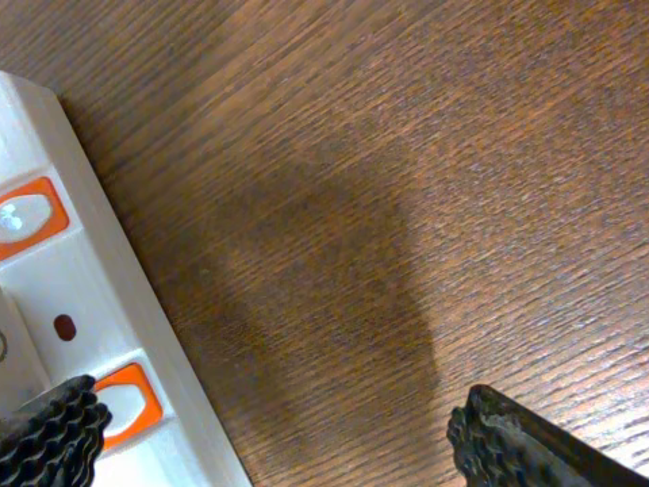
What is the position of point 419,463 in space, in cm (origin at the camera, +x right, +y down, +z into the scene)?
(2.5, 5.7, 11.7)

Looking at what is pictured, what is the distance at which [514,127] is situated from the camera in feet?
0.37

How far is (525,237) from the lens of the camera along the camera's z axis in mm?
112

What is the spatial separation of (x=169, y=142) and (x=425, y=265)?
8.1cm

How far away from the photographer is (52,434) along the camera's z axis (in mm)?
71

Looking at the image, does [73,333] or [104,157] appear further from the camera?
[104,157]

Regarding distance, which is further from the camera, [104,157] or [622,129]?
[104,157]

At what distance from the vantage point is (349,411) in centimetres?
12.0

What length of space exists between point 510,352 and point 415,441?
0.110 feet

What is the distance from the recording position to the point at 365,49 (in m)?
0.12

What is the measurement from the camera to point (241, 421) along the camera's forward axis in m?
0.12

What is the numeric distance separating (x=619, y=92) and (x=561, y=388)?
7.2 centimetres

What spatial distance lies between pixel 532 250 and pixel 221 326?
8.5cm

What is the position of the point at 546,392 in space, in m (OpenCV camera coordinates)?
(0.054, 0.036, 0.112)

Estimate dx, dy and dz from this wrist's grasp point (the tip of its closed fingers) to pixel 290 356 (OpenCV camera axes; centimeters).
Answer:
(-0.1, -0.3, 2.8)

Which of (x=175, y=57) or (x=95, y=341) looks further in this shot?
(x=175, y=57)

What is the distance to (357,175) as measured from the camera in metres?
0.12

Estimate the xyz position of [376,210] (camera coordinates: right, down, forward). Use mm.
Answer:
(14, -9, 119)

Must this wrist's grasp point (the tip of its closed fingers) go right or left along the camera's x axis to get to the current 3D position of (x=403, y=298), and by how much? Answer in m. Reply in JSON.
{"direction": "right", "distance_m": 0.029}

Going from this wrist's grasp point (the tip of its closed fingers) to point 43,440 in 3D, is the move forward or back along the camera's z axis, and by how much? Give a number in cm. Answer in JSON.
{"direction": "back", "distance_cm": 2.5}

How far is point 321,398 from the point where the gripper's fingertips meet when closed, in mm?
29

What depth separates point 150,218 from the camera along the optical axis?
5.05 inches

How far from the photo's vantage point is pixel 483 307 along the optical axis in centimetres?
11.4

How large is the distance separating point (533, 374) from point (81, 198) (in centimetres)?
12.3
